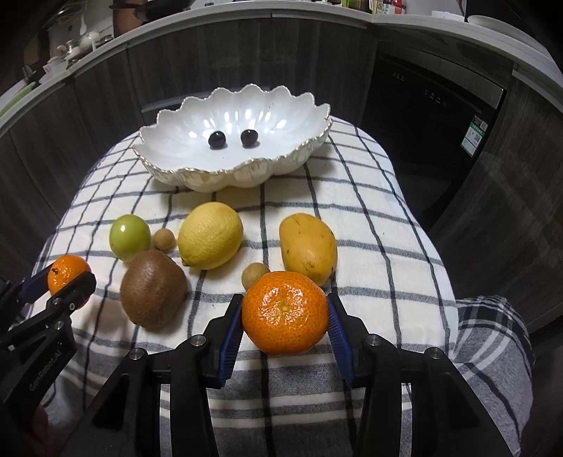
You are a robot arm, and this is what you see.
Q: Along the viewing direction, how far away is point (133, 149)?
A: Around 21.1 centimeters.
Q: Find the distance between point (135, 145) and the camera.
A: Close to 21.5 centimeters.
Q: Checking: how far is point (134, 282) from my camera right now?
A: Estimated at 13.4 centimeters.
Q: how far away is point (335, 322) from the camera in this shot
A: Maybe 9.0 centimeters.
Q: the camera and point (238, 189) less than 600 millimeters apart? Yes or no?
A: Yes
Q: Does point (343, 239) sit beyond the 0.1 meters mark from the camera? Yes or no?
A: Yes
